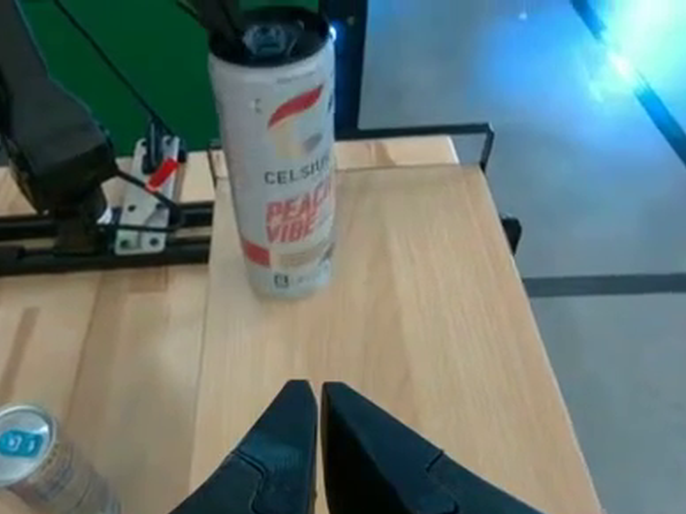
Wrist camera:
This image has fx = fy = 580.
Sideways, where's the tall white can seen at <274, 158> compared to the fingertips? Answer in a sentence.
The sideways correction needed to align the end effector with the tall white can seen at <274, 158> is 10 mm to the left.
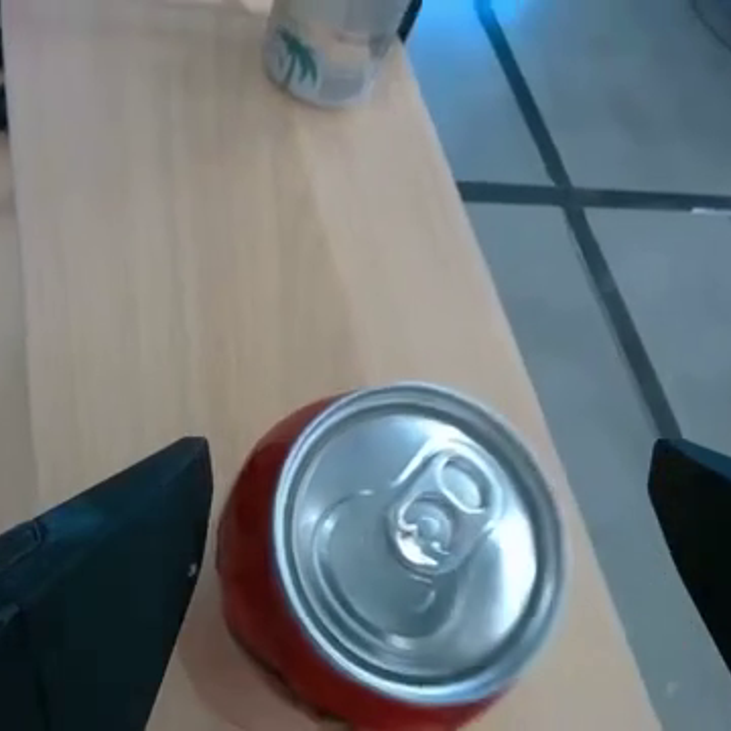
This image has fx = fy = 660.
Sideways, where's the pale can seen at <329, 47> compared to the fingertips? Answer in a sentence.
The sideways correction needed to align the end effector with the pale can seen at <329, 47> is 36 mm to the left.
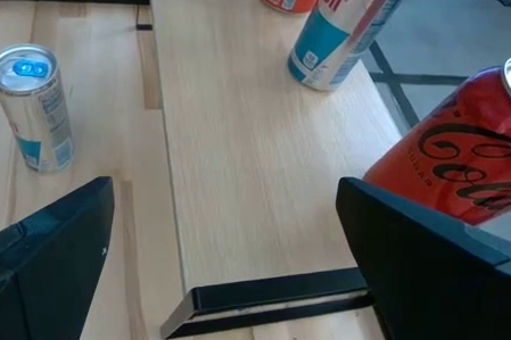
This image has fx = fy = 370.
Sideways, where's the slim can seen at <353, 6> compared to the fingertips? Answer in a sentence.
The sideways correction needed to align the end effector with the slim can seen at <353, 6> is 93 mm to the right.
